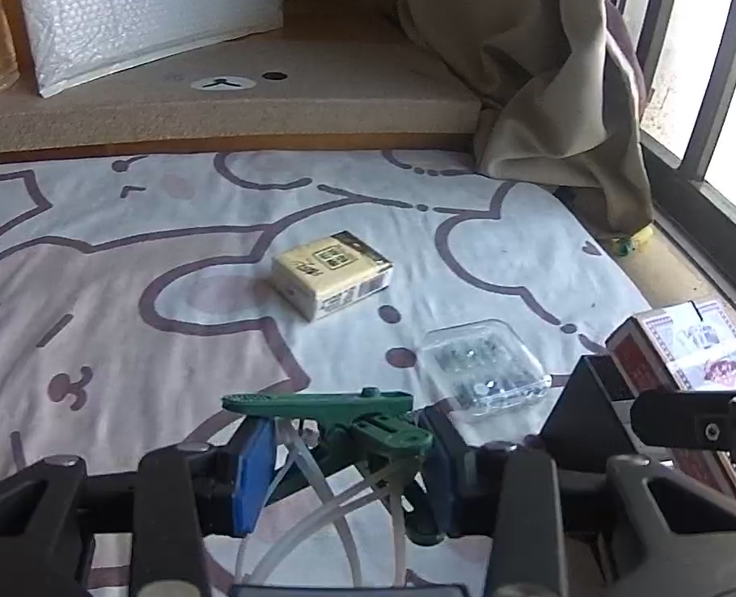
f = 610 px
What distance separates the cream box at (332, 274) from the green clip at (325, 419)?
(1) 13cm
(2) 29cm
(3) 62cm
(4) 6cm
2
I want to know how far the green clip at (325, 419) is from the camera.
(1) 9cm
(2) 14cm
2
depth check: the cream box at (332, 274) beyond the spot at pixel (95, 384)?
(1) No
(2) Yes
2
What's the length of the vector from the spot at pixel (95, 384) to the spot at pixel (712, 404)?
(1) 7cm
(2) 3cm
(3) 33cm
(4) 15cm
3
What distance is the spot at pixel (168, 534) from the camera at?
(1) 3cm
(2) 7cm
2
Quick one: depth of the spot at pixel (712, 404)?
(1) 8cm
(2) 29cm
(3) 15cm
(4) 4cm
3
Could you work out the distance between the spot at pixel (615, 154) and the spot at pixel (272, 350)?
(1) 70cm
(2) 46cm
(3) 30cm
2
